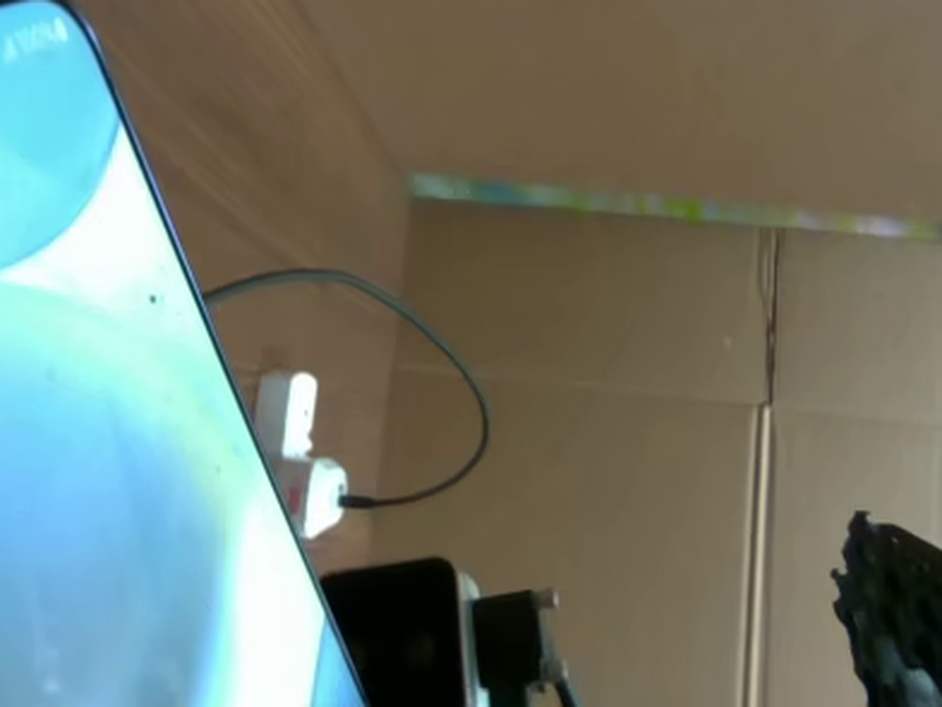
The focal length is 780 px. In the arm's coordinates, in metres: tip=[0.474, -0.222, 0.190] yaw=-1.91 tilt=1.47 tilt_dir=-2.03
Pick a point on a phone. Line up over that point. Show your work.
Phone: pixel (8, 538)
Where the gripper would land: (229, 527)
Offset right in the picture ≈ -0.023 m
Offset up in the picture ≈ 0.027 m
Picture right, in the arm's axes = (cos(yaw), sin(yaw)) = (cos(-1.91), sin(-1.91)) = (-0.333, -0.943)
Picture up, in the arm's axes = (-sin(yaw), cos(yaw)) = (0.943, -0.333)
Move = offset right × picture right + offset up × picture up = -0.023 × (-0.333, -0.943) + 0.027 × (0.943, -0.333) = (0.033, 0.013) m
New position = tip + move = (0.474, -0.222) + (0.033, 0.013) = (0.507, -0.209) m
Length of the move = √(0.033² + 0.013²) = 0.035 m
Lined up already (within 0.02 m)? 0.035 ≥ 0.02, so no
